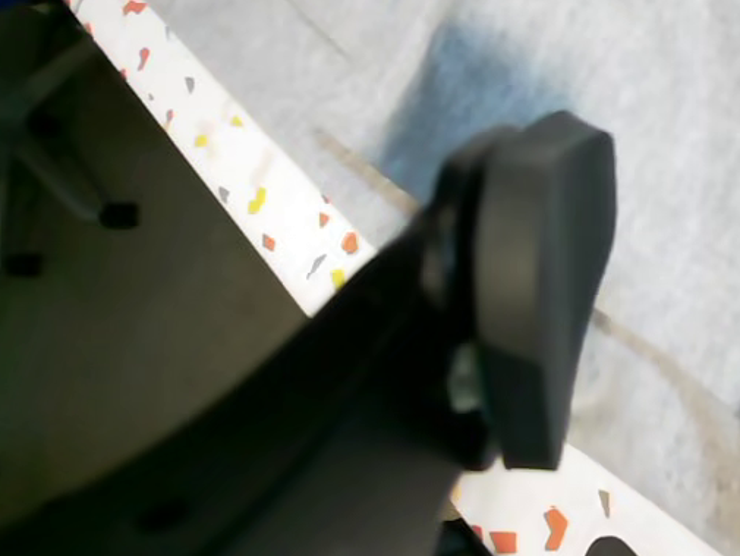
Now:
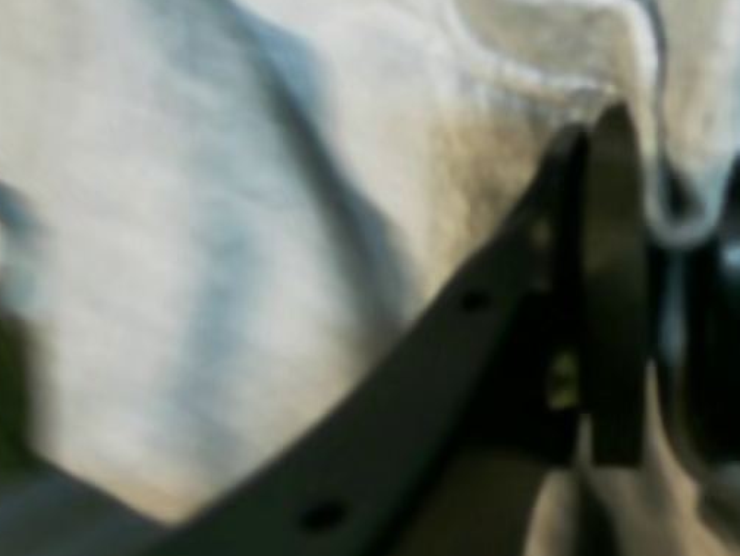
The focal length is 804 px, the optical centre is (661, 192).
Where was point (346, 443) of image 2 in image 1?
on the gripper
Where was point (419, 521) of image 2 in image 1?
on the gripper
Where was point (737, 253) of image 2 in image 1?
on the gripper
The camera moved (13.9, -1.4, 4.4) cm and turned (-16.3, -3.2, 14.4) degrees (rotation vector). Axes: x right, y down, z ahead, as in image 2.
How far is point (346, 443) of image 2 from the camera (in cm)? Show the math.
Match in image 1: it moves with the camera, so can't triangulate
Depth ≈ 6.4 cm
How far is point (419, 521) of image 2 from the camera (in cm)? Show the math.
Match in image 1: it moves with the camera, so can't triangulate
Depth ≈ 5.9 cm
